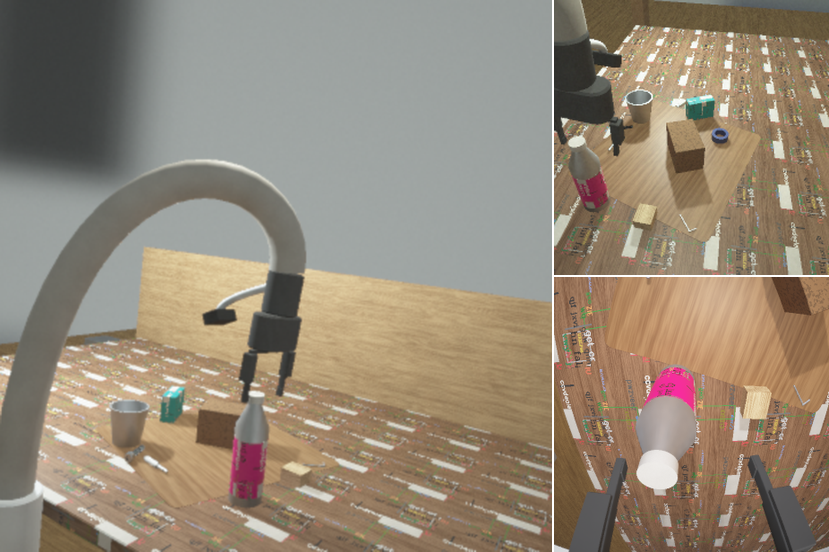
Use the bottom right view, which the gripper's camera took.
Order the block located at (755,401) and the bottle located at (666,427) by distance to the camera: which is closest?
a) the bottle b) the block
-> a
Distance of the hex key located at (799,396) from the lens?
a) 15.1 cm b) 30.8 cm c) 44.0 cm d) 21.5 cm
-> b
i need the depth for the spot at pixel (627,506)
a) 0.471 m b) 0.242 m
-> a
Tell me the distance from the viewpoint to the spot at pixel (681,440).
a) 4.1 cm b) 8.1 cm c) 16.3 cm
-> c
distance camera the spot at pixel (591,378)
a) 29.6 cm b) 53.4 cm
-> a
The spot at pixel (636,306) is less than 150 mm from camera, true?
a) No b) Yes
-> a
